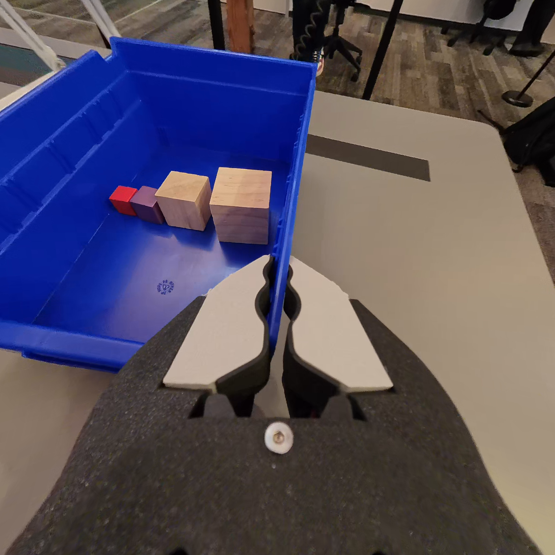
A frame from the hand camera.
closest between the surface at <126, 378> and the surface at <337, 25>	surface at <126, 378>
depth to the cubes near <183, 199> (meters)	0.2
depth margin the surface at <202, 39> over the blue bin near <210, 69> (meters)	2.1
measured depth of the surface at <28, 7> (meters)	2.5
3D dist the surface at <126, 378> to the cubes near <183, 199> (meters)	0.2
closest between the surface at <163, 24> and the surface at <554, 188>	surface at <554, 188>
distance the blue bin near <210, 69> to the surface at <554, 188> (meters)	2.2
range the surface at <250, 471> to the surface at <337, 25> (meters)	2.9
